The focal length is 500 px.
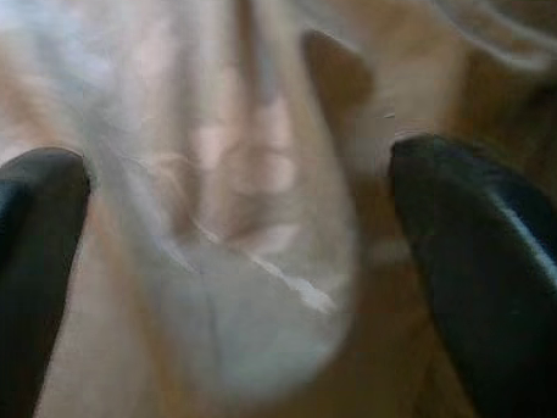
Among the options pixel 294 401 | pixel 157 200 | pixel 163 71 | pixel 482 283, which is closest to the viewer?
pixel 482 283

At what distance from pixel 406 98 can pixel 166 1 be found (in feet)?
0.29

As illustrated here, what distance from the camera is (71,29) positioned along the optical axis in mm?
163

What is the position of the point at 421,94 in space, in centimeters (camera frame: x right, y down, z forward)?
(4.0, -3.3, 14.3)

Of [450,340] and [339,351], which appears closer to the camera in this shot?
[450,340]

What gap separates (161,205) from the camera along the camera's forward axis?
12.3cm

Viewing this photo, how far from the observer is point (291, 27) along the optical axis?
142mm

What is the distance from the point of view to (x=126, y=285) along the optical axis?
11.1 cm

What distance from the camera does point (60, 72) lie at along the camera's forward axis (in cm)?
15.0

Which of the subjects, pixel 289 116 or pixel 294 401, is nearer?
pixel 294 401

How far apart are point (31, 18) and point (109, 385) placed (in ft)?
0.45

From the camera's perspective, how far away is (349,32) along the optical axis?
14.5cm

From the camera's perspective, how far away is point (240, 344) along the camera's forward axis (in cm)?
10.3

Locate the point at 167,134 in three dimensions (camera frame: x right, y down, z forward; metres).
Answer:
(-0.031, -0.021, 0.135)

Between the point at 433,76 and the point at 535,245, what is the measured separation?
93mm

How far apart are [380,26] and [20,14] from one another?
0.422 feet

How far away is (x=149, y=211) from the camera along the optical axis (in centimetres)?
12.2

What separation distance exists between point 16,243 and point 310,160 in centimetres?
7.8

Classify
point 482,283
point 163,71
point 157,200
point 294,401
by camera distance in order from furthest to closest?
point 163,71 → point 157,200 → point 294,401 → point 482,283

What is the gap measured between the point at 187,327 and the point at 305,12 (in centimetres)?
9.7

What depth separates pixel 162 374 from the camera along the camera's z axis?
10.2 cm

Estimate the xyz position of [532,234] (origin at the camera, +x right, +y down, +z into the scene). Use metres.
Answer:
(0.033, 0.003, 0.066)

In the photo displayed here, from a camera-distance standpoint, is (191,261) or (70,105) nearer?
(191,261)
